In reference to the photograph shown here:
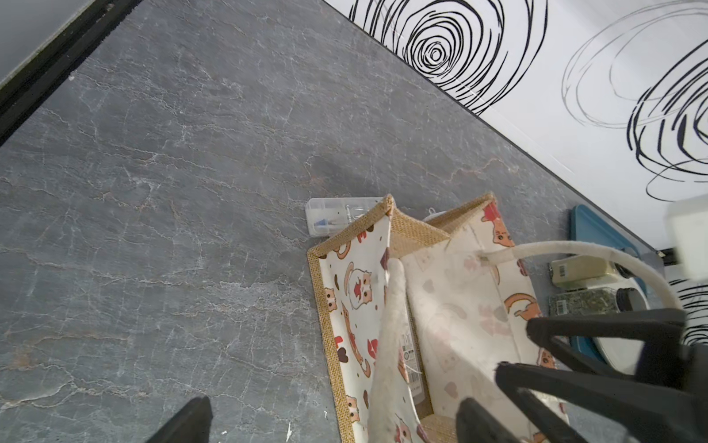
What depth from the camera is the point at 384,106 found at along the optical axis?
18.79 inches

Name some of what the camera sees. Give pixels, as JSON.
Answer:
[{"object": "rope handle", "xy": [388, 362]}]

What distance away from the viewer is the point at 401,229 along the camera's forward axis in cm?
24.0

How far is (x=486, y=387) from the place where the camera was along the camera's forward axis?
0.303m

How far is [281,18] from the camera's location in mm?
435

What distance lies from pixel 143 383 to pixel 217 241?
0.432 feet

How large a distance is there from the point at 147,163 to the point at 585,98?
2.246 ft

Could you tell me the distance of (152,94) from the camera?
314 mm

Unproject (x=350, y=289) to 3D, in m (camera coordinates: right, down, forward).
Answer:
(-0.004, 0.058, 0.266)

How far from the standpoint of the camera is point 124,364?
23.0 centimetres

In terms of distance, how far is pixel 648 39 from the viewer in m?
0.480

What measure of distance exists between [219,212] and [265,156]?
0.286 ft

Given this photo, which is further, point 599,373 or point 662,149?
point 662,149

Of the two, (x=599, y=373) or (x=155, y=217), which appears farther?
(x=155, y=217)

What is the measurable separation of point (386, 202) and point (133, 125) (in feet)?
0.887

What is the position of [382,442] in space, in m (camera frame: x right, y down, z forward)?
(0.010, 0.077, 0.107)

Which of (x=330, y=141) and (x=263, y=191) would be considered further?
(x=330, y=141)

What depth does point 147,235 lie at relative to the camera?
0.269m
